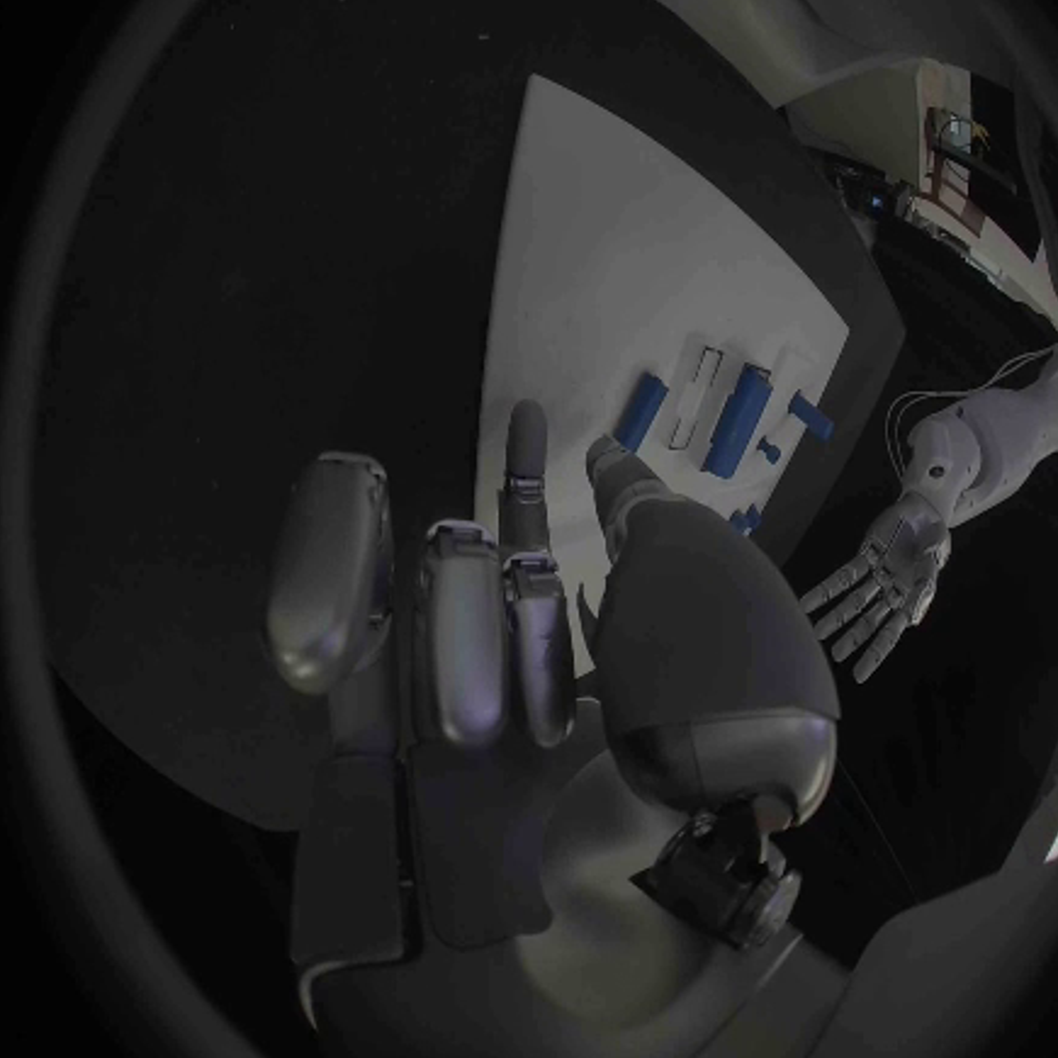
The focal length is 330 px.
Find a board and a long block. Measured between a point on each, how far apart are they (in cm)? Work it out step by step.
Board: at (606, 224), depth ≈ 11.9 cm
Long block: at (745, 414), depth ≈ 19.4 cm
Difference in the image plane ≈ 10.9 cm
Depth difference = 19.4 − 11.9 = 7.5 cm
Distance = √(difference in the image plane² + depth difference²) = √(10.9² + 7.5²) = 13.2 cm
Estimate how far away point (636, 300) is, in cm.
14.7
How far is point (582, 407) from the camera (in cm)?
16.5
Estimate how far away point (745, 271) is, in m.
0.172
